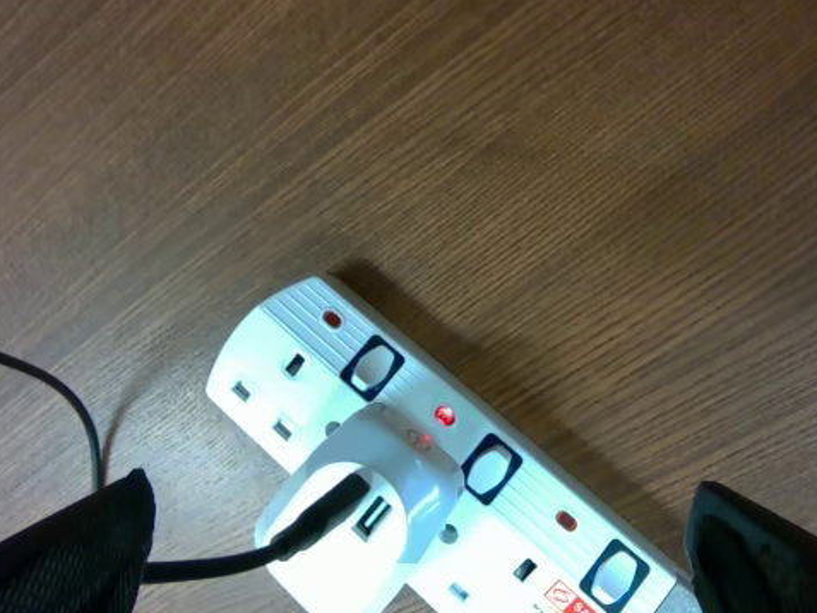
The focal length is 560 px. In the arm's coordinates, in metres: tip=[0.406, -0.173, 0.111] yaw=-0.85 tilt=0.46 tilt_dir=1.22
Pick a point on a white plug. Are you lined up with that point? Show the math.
White plug: pixel (369, 505)
Where the gripper would land: (495, 386)
Gap right in the image ≈ -0.031 m
Gap up in the image ≈ -0.028 m
Image right, in the arm's axes = (cos(yaw), sin(yaw)) = (cos(-0.85), sin(-0.85)) = (0.660, -0.751)
Image up, in the arm's axes = (-sin(yaw), cos(yaw)) = (0.751, 0.660)
Move = gap right × image right + gap up × image up = -0.031 × (0.660, -0.751) + (-0.028) × (0.751, 0.660) = (-0.041, 0.005) m
Goal = tip + move = (0.406, -0.173) + (-0.041, 0.005) = (0.365, -0.168) m
Length of the move = √((-0.041)² + 0.005²) = 0.041 m
Lined up (within 0.02 m)? 0.041 ≥ 0.02, so no
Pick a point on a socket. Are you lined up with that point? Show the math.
Socket: pixel (444, 416)
Where the gripper would land: (495, 386)
Gap right in the image ≈ -0.016 m
Gap up in the image ≈ -0.008 m
Image right, in the arm's axes = (cos(yaw), sin(yaw)) = (cos(-0.85), sin(-0.85)) = (0.660, -0.751)
Image up, in the arm's axes = (-sin(yaw), cos(yaw)) = (0.751, 0.660)
Move = gap right × image right + gap up × image up = -0.016 × (0.660, -0.751) + (-0.008) × (0.751, 0.660) = (-0.017, 0.007) m
Goal = tip + move = (0.406, -0.173) + (-0.017, 0.007) = (0.389, -0.166) m
Length of the move = √((-0.017)² + 0.007²) = 0.018 m
Lined up (within 0.02 m)? 0.018 < 0.02, so yes
